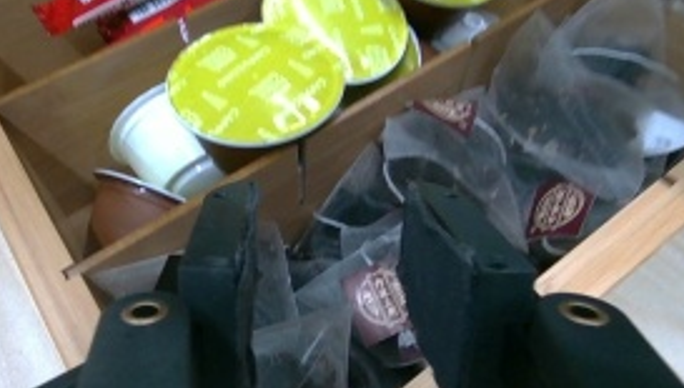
What's the length of the vector from the tea bags at x=552, y=113 to the spot at pixel x=6, y=108? I need it in m. 0.168 m.
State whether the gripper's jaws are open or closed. open
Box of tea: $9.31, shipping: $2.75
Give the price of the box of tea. $9.31
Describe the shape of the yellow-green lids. The yellow-green lids are round and flat.
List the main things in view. tea bags, capsules with yellow-green lids, red packets, a wooden divided box, black gripper jaws
